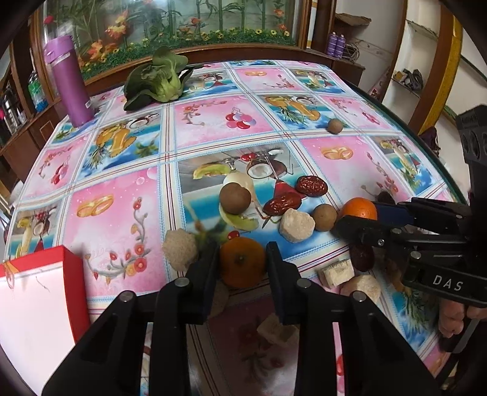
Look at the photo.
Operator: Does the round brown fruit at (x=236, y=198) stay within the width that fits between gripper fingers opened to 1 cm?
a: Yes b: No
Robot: b: No
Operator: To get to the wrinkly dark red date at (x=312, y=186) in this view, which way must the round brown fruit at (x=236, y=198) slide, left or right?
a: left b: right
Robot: b: right
